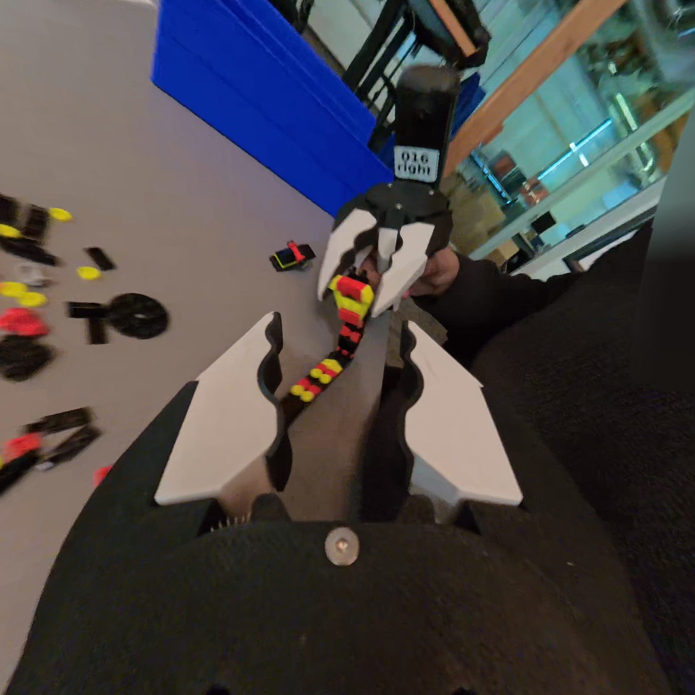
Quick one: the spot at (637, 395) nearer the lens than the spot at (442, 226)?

Yes.

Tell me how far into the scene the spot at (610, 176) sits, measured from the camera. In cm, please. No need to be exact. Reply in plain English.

The distance between the lens and the spot at (610, 176) is 376cm.

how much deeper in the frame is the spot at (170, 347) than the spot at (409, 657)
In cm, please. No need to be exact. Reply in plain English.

Subtracting the depth of the spot at (409, 657) from that of the spot at (170, 347) gives 15cm.

